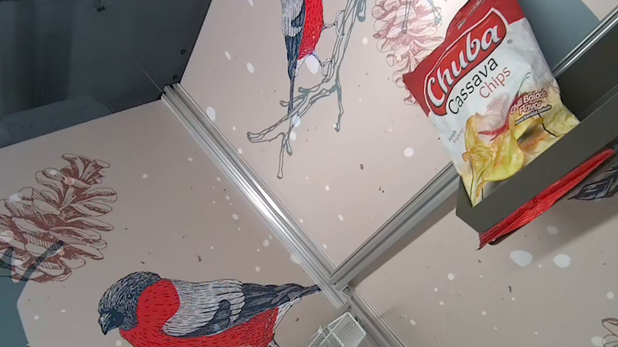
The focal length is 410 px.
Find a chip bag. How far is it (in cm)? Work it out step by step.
Pixel: (484, 88)
Endpoints: (428, 117), (542, 54)
Span in pixels = sqrt((542 - 428)^2 + (117 - 54)^2) = 130 px
Real span ≈ 15.8 cm
Distance from the camera = focal length * real span / span in pixels = 410 * 15.8 / 130 = 49.8 cm
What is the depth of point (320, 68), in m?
0.719
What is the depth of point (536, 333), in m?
0.722
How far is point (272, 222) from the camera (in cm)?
88.2
